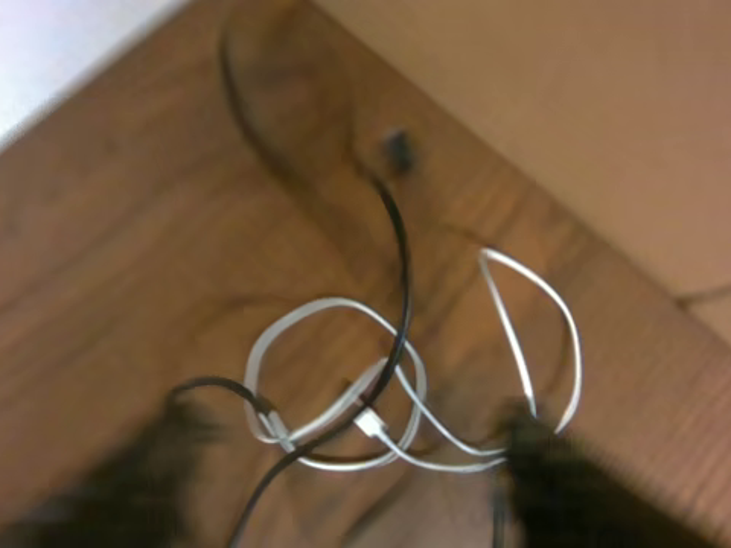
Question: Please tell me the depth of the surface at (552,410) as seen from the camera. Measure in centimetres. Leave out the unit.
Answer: 30.9

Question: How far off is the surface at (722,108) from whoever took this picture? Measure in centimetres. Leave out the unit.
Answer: 20.9

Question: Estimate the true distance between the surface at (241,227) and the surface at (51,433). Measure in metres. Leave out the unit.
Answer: 0.175

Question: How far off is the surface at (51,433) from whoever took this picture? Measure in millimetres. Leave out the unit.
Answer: 294

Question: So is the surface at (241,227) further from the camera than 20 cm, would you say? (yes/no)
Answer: yes

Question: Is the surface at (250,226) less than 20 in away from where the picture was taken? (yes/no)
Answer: yes

